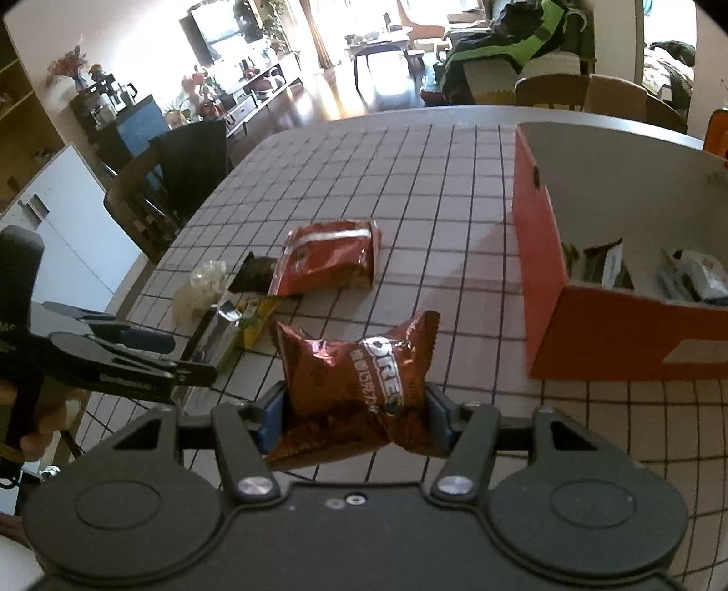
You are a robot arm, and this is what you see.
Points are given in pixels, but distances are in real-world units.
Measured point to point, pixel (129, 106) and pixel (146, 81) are 682 millimetres apart.
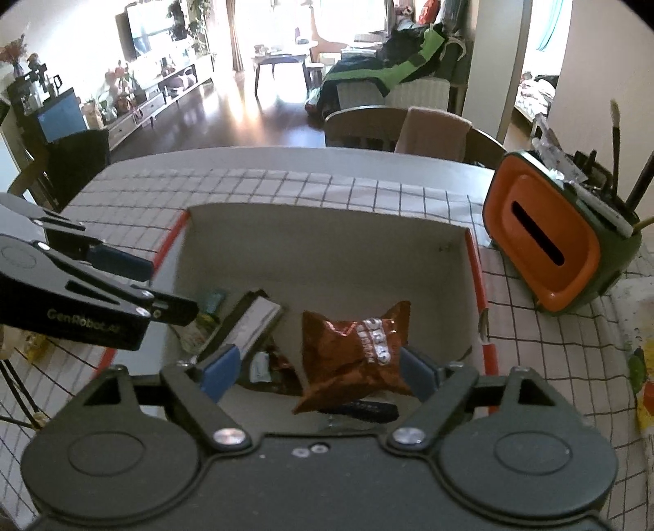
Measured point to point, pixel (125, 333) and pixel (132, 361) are 122 millimetres apart.
